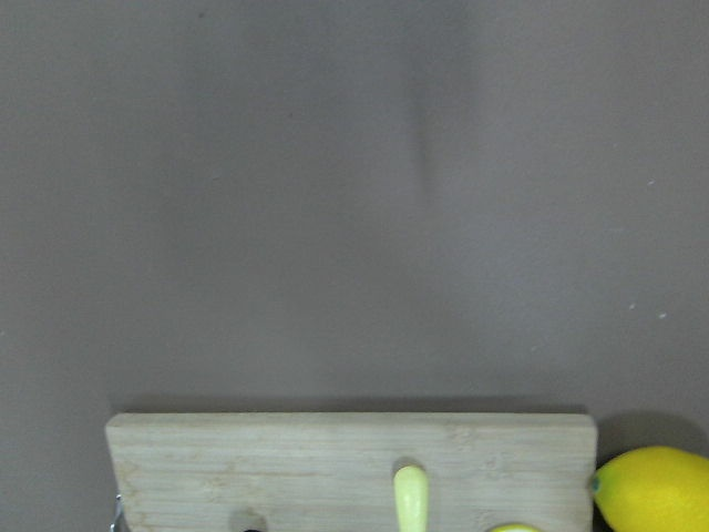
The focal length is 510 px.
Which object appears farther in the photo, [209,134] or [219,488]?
[219,488]

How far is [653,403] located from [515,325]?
0.344 ft

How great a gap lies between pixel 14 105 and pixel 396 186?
24.7cm

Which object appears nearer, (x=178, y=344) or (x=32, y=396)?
(x=178, y=344)

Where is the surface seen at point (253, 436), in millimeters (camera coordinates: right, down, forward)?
(-70, 117, 349)

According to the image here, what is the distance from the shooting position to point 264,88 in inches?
12.05

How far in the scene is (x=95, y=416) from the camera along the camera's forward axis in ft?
1.241

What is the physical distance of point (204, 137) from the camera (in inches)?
12.49

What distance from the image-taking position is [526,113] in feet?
0.970

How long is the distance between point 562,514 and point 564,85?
27.3cm

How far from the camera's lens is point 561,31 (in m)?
0.283

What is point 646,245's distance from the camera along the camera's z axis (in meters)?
0.308

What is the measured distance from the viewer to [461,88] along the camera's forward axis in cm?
29.6

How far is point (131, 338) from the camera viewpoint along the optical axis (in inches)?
14.13

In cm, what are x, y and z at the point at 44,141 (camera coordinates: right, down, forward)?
(-20.0, -7.9, 32.8)

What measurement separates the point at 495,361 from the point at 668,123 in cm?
17.4

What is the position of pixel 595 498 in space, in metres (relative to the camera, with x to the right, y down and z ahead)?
(0.152, 0.148, 0.324)

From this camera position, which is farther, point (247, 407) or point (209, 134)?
point (247, 407)

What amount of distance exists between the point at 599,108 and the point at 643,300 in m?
0.121

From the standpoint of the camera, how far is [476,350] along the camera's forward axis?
0.336 meters

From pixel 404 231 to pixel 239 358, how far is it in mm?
144

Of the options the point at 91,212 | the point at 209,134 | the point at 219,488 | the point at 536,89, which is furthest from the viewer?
the point at 219,488

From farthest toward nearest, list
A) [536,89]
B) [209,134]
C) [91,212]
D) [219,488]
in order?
1. [219,488]
2. [91,212]
3. [209,134]
4. [536,89]
